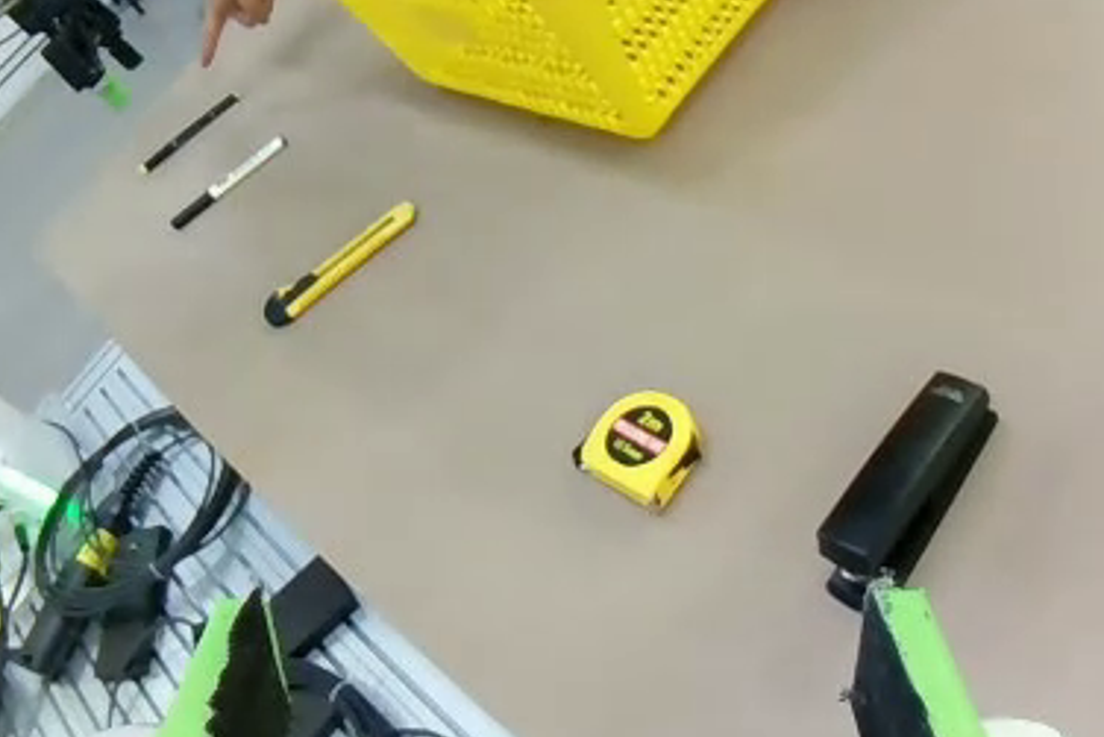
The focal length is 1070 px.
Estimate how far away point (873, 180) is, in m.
0.635
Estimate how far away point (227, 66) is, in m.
1.163
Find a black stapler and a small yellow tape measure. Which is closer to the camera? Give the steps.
Black stapler: at (902, 491), depth ≈ 45.7 cm
Small yellow tape measure: at (644, 450), depth ≈ 56.5 cm
Compare the depths: 45.7 < 56.5
Closer: black stapler
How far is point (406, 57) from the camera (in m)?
0.886
